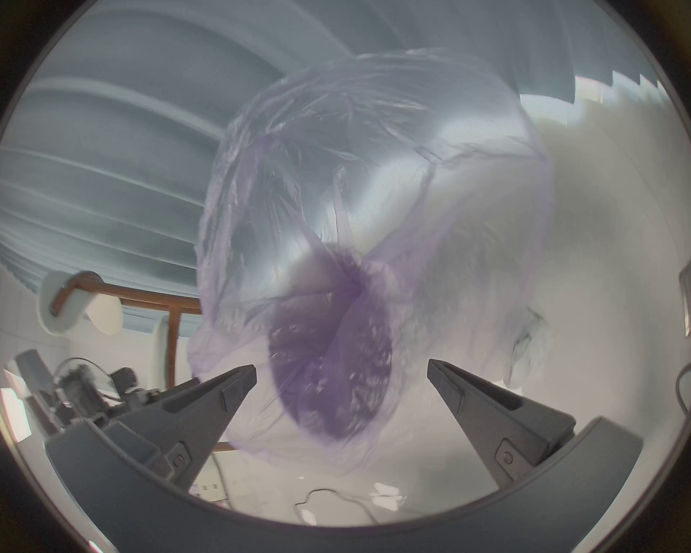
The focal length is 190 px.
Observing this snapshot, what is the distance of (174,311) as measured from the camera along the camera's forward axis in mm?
373

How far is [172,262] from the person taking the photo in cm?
52.7

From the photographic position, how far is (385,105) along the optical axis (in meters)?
0.254

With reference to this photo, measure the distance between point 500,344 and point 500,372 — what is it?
43mm

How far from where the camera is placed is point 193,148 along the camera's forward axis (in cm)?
28.0

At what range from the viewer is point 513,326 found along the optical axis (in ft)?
0.716

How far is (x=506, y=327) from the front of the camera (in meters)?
0.228

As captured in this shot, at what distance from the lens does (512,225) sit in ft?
0.782

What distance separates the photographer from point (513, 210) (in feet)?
0.779

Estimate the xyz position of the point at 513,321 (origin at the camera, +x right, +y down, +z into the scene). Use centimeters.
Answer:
(25.7, 7.0, 22.1)

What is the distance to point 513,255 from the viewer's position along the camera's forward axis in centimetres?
23.7

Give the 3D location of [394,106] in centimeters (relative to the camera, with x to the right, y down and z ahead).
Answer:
(8.8, -29.6, 25.2)

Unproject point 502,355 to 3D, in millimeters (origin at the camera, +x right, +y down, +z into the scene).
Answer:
(241, 121, 218)
